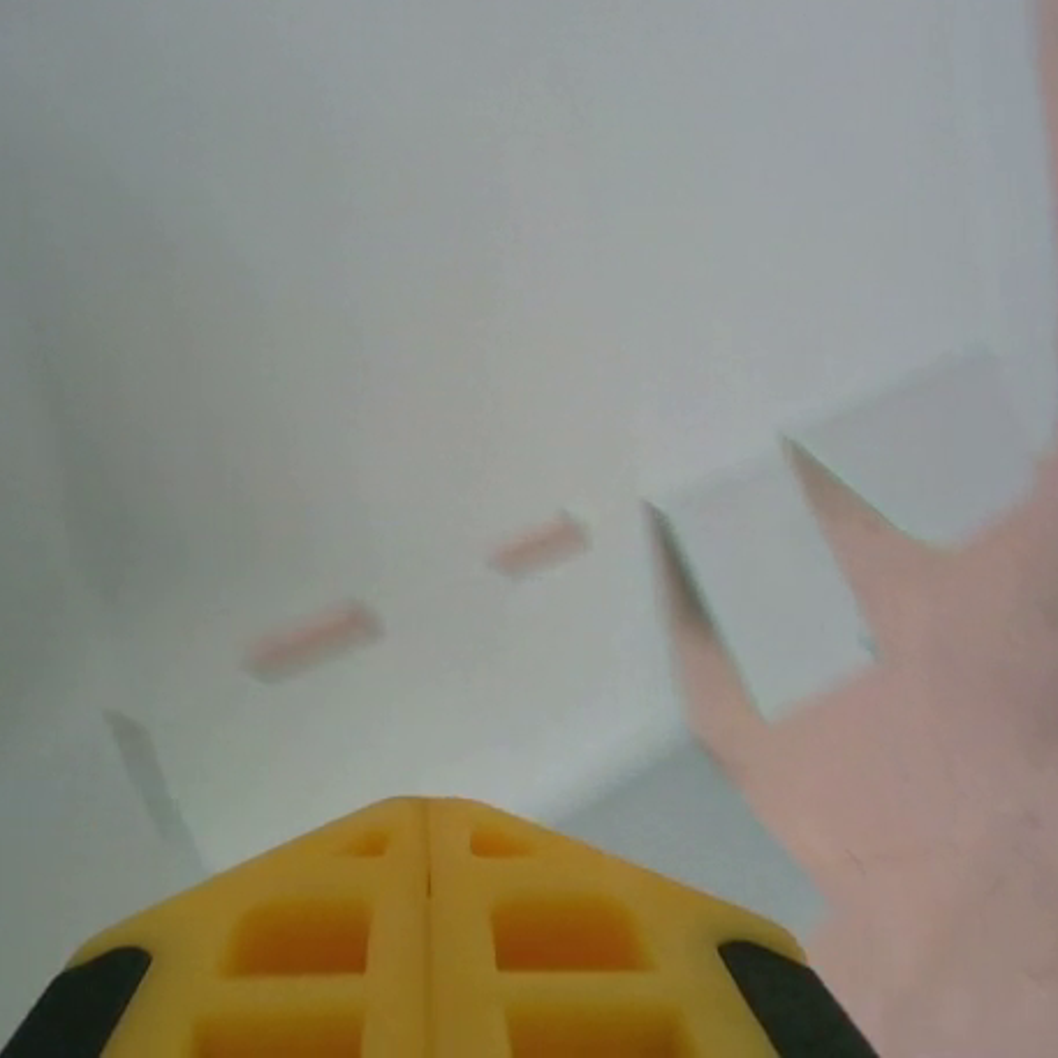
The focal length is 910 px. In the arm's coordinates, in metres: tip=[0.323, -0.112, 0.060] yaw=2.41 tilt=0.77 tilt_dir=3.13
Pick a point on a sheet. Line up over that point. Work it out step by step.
Sheet: pixel (392, 295)
Where the gripper would land: (245, 761)
Offset right in the image ≈ 0.024 m
Offset up in the image ≈ 0.070 m
Image right, in the arm's axes = (cos(yaw), sin(yaw)) = (cos(2.41), sin(2.41)) = (-0.744, 0.668)
Image up, in the arm's axes = (-sin(yaw), cos(yaw)) = (-0.668, -0.744)
Move = offset right × image right + offset up × image up = 0.024 × (-0.744, 0.668) + 0.070 × (-0.668, -0.744) = (-0.065, -0.036) m
Goal = tip + move = (0.323, -0.112) + (-0.065, -0.036) = (0.258, -0.148) m
Length of the move = √((-0.065)² + (-0.036)²) = 0.074 m
Lined up already (within 0.02 m)? 0.074 ≥ 0.02, so no
